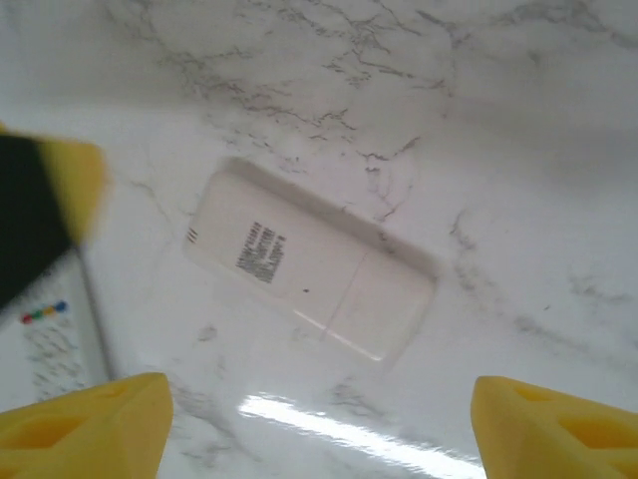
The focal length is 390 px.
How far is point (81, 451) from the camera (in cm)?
6.1
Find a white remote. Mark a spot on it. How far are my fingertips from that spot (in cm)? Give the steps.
Where the fingertips would meet: at (321, 394), depth ≈ 9.3 cm
White remote: at (65, 354), depth ≈ 24.0 cm
Ahead = object depth - fingertip depth = 24.0 - 9.3 = 14.7 cm
Right of the fingertips ≈ -15.7 cm
Down from the fingertips ≈ 3.3 cm
Distance = sqrt(ahead^2 + right^2 + down^2) = sqrt(14.7^2 + (-15.7)^2 + 3.3^2) = 21.8 cm
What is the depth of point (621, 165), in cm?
16.4
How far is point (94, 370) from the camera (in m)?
0.240
